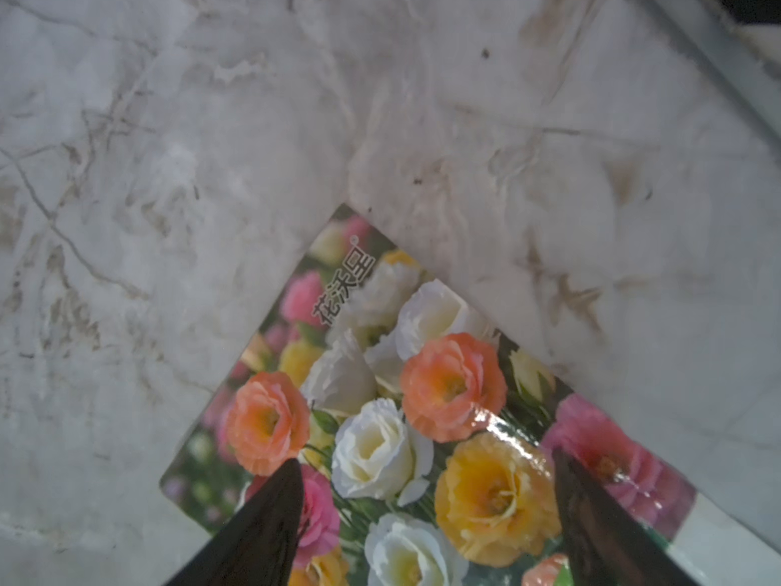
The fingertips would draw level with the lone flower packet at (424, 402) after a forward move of 1.5 cm.
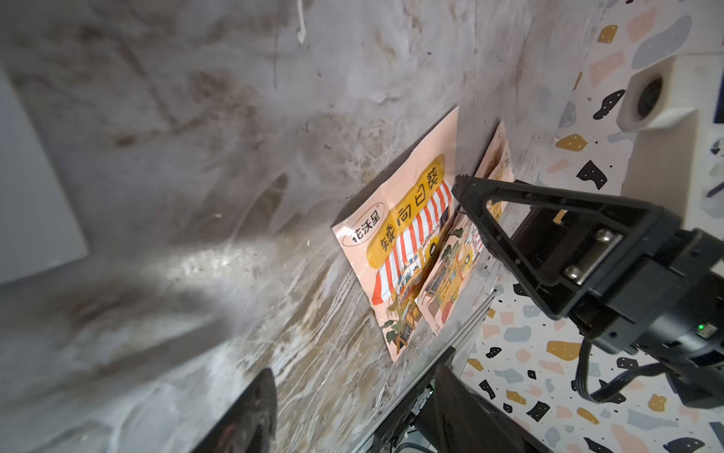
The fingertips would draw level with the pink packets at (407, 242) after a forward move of 9.4 cm.
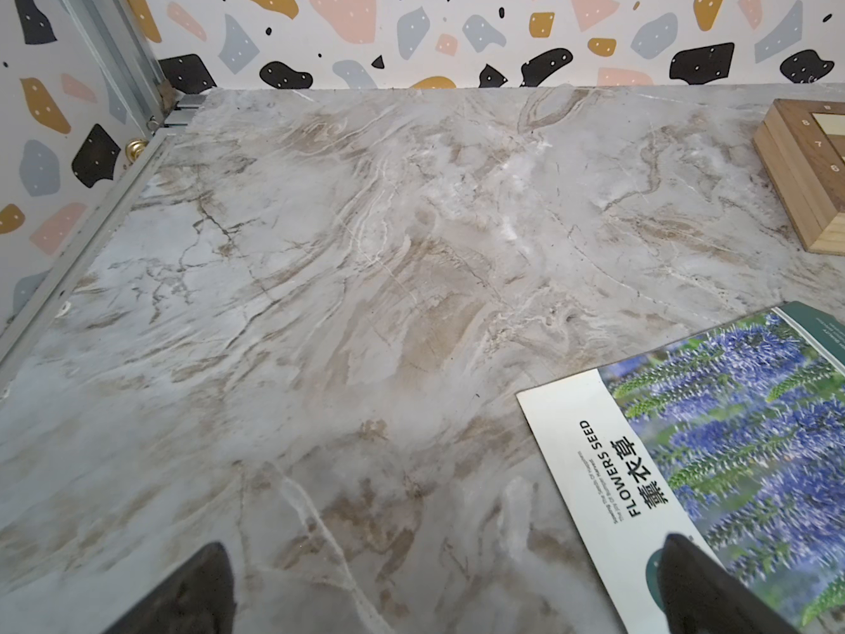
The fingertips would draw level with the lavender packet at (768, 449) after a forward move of 7.9 cm.
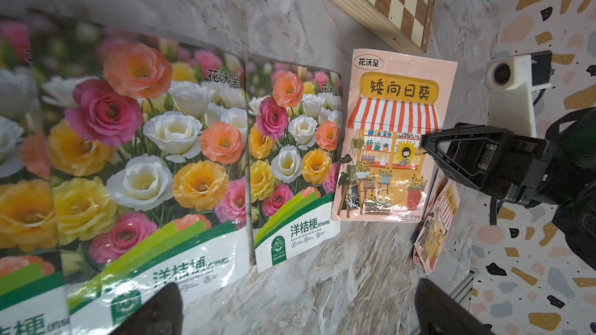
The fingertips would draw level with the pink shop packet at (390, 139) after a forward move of 17.4 cm.
